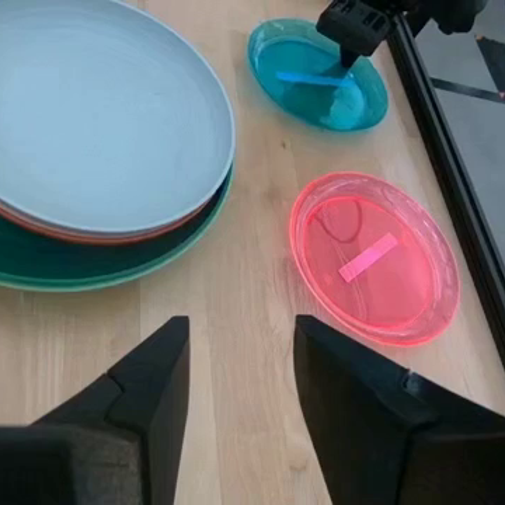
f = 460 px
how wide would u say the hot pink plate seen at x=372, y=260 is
approximately 15.3 cm
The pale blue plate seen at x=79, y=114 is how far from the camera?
approximately 30.1 cm
